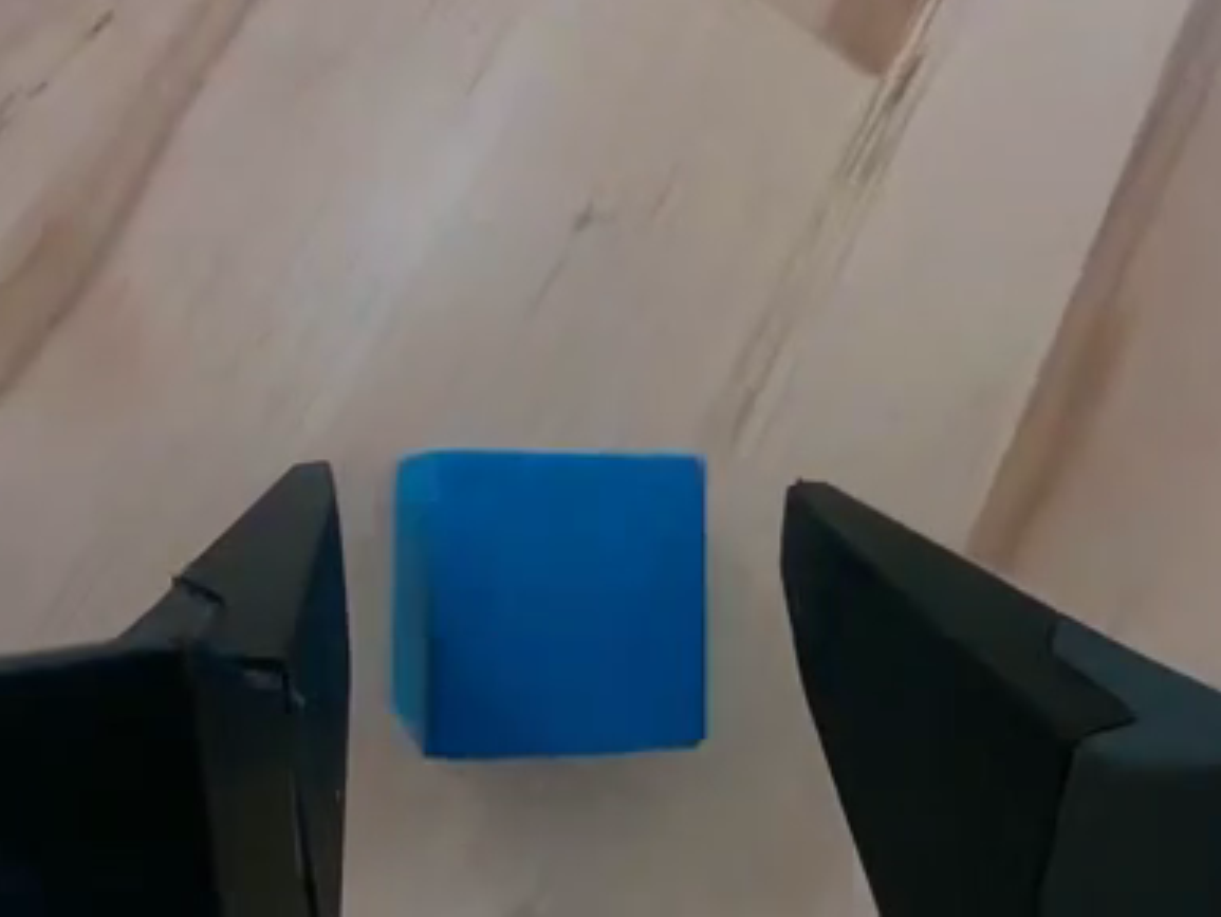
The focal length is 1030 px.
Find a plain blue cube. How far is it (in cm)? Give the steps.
Pixel: (550, 604)
Endpoints: (548, 448), (548, 756)
Apparent span = 756 − 448 = 308 px
Actual span ≈ 3.2 cm
Depth = focal length × actual span / apparent span = 1030 × 3.2 / 308 = 10.7 cm
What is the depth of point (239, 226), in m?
0.13
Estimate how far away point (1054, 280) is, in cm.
16.4
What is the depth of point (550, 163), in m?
0.14
